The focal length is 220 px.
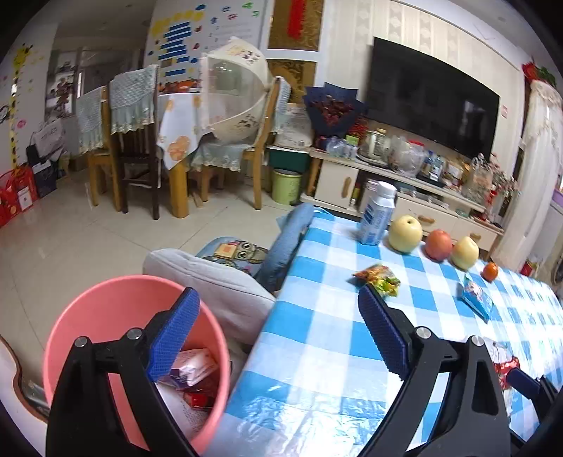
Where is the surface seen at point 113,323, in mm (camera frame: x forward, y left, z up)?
(196, 211, -121)

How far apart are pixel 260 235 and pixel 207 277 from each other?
0.97 metres

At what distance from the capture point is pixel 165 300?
217mm

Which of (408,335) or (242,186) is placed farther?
(242,186)

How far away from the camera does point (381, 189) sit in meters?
0.39

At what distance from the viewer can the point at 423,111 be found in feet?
3.82

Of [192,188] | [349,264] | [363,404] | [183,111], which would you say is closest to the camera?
[363,404]

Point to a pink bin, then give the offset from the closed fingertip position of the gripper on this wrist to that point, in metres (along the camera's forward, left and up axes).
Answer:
(106, 299), offset (0.060, 0.209, -0.050)

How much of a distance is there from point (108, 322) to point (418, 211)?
162.6 cm

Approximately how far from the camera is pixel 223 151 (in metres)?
1.28

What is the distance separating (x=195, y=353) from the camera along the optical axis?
230 millimetres

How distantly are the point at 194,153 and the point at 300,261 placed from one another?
120.7 centimetres

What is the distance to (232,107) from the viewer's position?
1.21m

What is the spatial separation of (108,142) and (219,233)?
3.168 feet

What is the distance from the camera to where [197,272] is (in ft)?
0.99

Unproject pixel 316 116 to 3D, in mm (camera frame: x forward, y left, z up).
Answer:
(1270, -250, 746)

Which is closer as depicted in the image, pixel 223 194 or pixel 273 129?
pixel 273 129

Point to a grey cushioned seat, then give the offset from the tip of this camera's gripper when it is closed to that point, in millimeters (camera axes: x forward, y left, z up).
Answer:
(211, 278), offset (166, 96, -35)

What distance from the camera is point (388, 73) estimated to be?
1123mm
